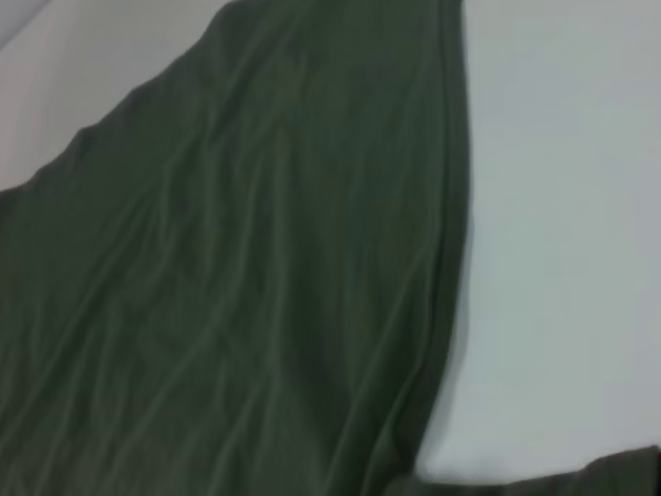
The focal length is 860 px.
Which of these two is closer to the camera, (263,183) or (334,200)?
(334,200)

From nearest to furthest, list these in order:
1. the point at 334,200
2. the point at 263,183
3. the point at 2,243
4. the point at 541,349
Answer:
the point at 541,349 → the point at 334,200 → the point at 263,183 → the point at 2,243

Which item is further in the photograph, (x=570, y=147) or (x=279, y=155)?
(x=279, y=155)

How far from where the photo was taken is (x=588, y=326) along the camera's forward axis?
10.38 inches

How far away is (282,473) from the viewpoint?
0.325 metres

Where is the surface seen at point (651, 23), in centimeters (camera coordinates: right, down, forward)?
(11.8, -8.2, 31.8)

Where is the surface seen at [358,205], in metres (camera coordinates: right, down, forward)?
(0.013, -0.019, 0.389)

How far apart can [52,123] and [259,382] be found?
57.5 centimetres

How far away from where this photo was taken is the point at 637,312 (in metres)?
0.253

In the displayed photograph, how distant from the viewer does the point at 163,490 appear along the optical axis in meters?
0.377

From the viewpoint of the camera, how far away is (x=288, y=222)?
42.6 centimetres

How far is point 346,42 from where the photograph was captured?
0.489 metres

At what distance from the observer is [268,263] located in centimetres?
41.8

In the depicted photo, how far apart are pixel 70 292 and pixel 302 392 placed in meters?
0.286

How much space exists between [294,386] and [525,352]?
0.360 feet

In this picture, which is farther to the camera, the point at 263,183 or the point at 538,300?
the point at 263,183

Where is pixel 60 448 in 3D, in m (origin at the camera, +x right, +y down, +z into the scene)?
(-0.143, 0.107, 0.468)

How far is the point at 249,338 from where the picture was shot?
1.295 feet

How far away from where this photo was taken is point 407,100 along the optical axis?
40.8 centimetres

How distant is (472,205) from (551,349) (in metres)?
0.083

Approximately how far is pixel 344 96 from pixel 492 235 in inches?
6.51

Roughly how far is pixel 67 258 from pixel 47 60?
475 mm

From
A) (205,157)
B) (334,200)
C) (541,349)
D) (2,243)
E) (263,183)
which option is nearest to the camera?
(541,349)
